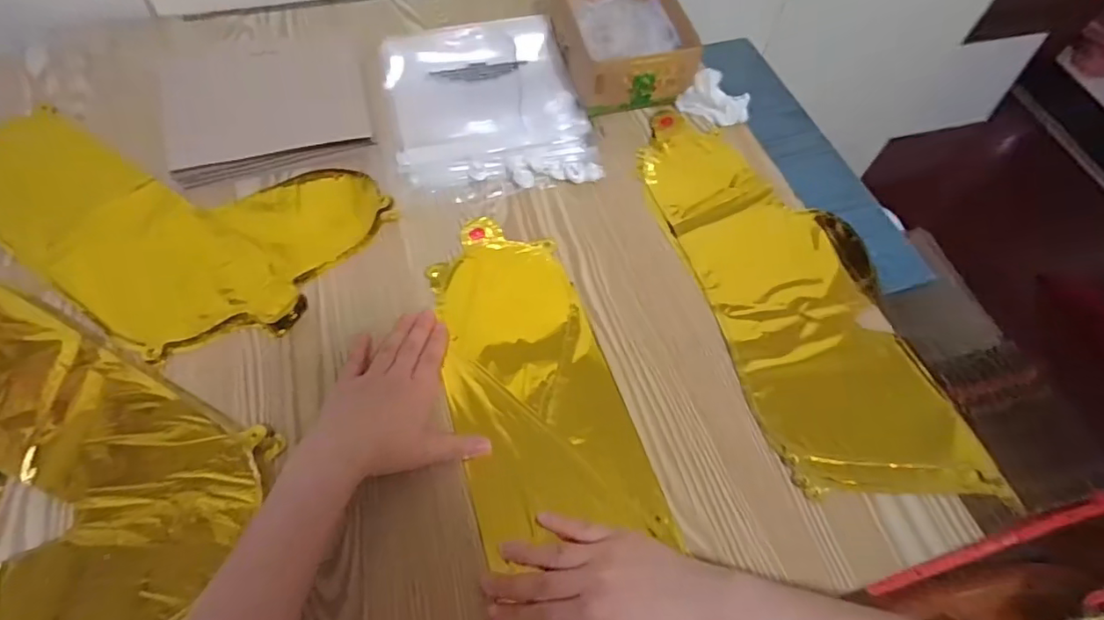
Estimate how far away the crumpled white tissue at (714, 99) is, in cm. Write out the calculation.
Opposite edges: (693, 78), (747, 120)
Actual span ≈ 7.6 cm
Span in the image = √((747 - 693)² + (120 - 78)²) = 68 px
Focal length ≈ 550 px
Distance from the camera = focal length · actual span / span in the image = 550 · 7.6 / 68 = 61.5 cm
